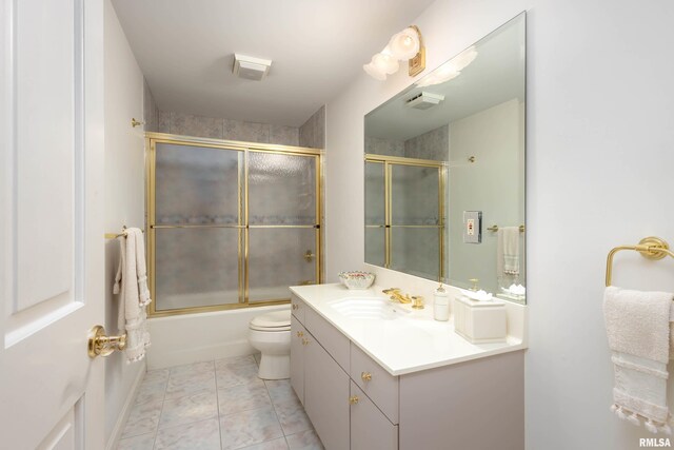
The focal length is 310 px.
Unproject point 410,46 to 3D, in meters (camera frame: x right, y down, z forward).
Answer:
(0.38, -0.92, 1.60)

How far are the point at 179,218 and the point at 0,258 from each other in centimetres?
246

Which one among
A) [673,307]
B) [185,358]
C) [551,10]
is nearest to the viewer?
[673,307]

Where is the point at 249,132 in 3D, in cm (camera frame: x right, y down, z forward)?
(-99, -105, 350)

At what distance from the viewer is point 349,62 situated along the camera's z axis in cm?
216

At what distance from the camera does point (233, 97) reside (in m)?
2.77

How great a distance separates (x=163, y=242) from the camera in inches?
103

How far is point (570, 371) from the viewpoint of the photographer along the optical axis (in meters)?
1.03

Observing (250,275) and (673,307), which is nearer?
(673,307)

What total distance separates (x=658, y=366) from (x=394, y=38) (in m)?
1.67

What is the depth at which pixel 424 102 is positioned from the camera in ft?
5.44

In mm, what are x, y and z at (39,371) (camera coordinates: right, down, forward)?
(-455, 224, 474)

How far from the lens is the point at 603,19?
0.92 metres

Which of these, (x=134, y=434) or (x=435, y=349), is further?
(x=134, y=434)

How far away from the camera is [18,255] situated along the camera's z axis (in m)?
0.44

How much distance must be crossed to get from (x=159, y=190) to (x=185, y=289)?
874 mm

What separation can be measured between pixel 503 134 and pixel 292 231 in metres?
2.20

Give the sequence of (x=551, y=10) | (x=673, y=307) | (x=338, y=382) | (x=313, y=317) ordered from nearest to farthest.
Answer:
(x=673, y=307) < (x=551, y=10) < (x=338, y=382) < (x=313, y=317)

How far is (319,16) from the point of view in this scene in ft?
5.51

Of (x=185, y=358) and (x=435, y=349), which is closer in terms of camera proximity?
(x=435, y=349)

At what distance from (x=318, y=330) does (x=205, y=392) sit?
45.9 inches

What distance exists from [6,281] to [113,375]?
1.57 meters

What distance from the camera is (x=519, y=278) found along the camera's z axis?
1187 mm
